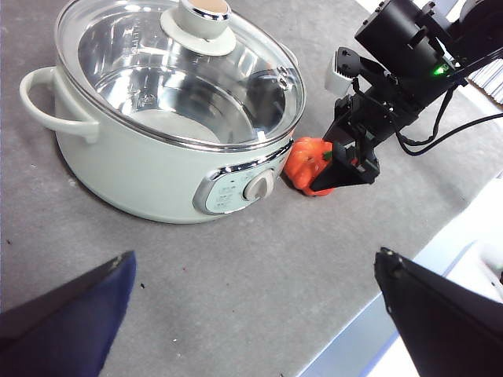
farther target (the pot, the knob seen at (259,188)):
The pot
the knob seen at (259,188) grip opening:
0.036 m
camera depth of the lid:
0.455 m
